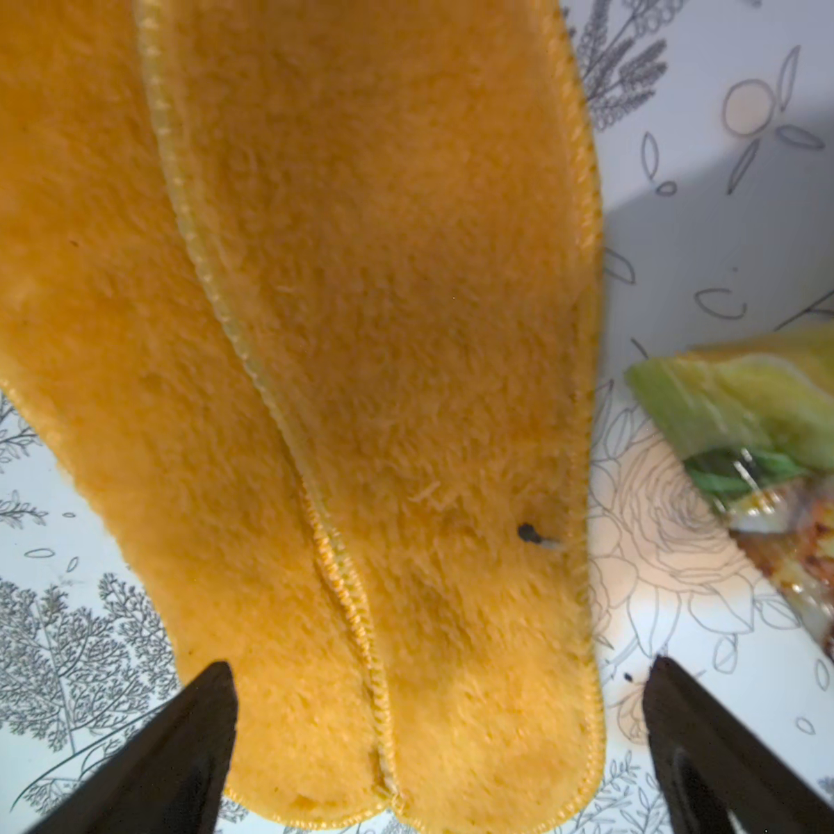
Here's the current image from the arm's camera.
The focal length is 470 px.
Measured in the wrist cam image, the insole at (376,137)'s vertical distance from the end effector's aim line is 9 cm up.
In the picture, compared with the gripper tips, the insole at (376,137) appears higher.
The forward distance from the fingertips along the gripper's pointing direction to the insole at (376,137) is 4 cm.
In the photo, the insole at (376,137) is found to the left of the gripper.
